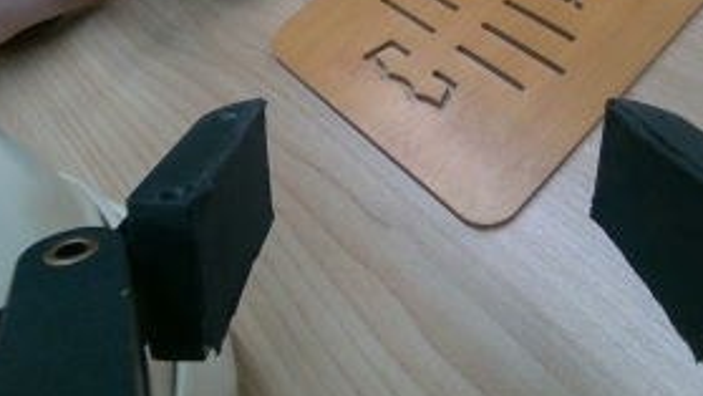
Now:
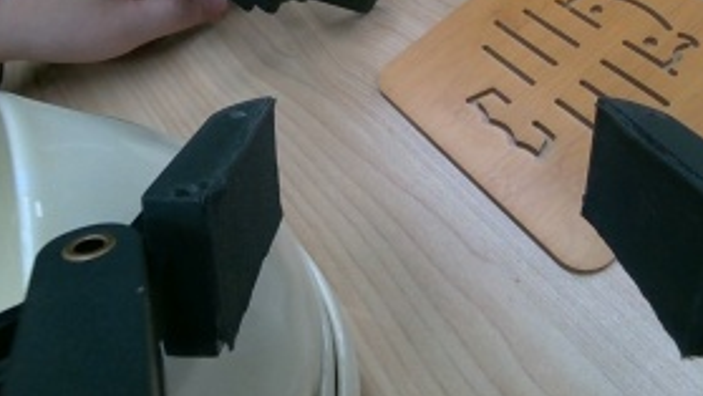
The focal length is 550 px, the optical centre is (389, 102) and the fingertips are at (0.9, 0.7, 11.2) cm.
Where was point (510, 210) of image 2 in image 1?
[410, 168]
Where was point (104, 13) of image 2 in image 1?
out of view
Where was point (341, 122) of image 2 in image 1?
[235, 94]
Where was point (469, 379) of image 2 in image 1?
[368, 355]
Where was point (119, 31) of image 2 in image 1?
out of view
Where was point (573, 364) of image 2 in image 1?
[478, 327]
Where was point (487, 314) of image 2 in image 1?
[387, 282]
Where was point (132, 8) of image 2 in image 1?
out of view
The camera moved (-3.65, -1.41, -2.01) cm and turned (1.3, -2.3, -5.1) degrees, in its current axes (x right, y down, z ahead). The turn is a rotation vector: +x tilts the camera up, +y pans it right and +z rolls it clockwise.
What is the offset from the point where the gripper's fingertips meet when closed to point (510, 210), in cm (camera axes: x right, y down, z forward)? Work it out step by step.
In image 1: (410, 168)
Lens distortion: small
Corrected for the turn = (410, 168) rotated by (-1.3, 2.3, 5.1) degrees = (426, 183)
Parallax in x = 426 - 510 = -84 px
Pixels from centre = 426 - 389 = 37 px
Depth = (focal length * move right - pixels from centre * move ahead) / parallax = (550 * (-3.65) - 37 * (-2.01)) / (-84) = (-2007.5 - (-74.37)) / (-84) = -1933.13 / (-84) = 23.0 cm
Right of the camera = (x - centre x) * depth / focal length = (510 - 389) * 23.0 / 550 = 5.1 cm
Down from the camera = (y - centre y) * depth / focal length = (210 - 102) * 23.0 / 550 = 4.5 cm
Offset = (right, down, depth) - fingertips = (5.1, 4.5, 23.0) - (0.9, 0.7, 11.2) = (4.2, 3.8, 11.8) cm
Would closing now pinch that exact spot? no
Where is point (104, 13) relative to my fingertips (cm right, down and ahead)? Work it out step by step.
In image 1: out of view, so can't triangulate
Depth by eye: about 29.4 cm
Right of the camera: about -15.4 cm
Down from the camera: about -4.8 cm
Offset = (right, down, depth) - fingertips = (-15.4, -4.8, 29.4) - (0.9, 0.7, 11.2) = (-16.3, -5.5, 18.2) cm
Would closing now pinch that exact spot? no
